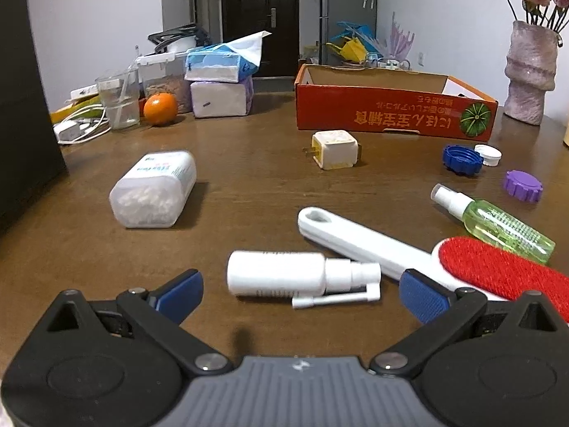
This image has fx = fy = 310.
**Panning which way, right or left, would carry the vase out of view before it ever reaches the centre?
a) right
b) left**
b

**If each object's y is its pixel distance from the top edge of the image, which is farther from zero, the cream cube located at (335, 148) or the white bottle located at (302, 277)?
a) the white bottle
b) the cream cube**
a

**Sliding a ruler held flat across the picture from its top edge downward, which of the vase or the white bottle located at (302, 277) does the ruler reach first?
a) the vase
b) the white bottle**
a

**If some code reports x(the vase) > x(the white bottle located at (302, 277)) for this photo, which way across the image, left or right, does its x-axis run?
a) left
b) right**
b

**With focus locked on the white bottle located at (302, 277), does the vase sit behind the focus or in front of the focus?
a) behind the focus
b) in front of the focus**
a

